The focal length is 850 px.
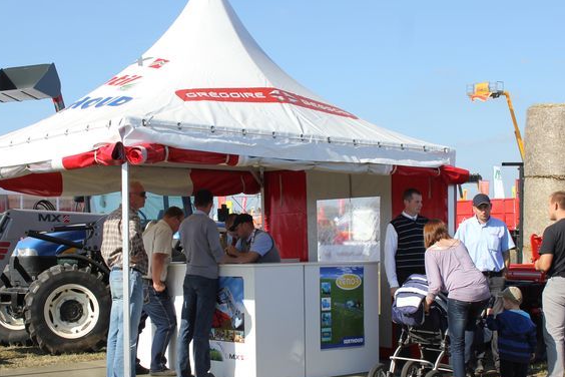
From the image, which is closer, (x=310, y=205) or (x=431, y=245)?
(x=431, y=245)

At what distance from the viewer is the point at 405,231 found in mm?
7985

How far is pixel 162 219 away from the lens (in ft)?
26.1

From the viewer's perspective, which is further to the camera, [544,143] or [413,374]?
[544,143]

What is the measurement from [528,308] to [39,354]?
5.83m

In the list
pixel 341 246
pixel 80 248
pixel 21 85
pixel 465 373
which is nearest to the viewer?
pixel 465 373

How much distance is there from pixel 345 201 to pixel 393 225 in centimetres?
149

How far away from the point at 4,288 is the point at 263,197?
3.74m

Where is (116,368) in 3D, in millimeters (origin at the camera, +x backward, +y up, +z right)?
(-7178, -1534, -1414)

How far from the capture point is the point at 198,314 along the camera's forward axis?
297 inches

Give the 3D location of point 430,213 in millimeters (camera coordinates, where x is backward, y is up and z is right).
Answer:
(-8822, -254, 1517)

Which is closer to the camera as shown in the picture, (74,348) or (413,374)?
(413,374)

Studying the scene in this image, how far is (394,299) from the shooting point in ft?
24.0

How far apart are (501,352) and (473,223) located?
174cm

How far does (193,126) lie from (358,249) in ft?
9.95

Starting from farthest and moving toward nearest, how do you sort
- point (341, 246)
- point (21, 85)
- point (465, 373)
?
point (21, 85) > point (341, 246) > point (465, 373)

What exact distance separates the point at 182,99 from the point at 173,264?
1.65m

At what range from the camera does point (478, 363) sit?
7.65 meters

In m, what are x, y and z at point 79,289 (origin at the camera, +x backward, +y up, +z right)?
(-10.28, -1.23, -2.48)

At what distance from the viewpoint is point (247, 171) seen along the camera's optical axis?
33.6ft

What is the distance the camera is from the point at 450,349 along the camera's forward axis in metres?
7.00

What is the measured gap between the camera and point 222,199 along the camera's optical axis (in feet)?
38.8

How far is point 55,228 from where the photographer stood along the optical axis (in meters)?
10.9
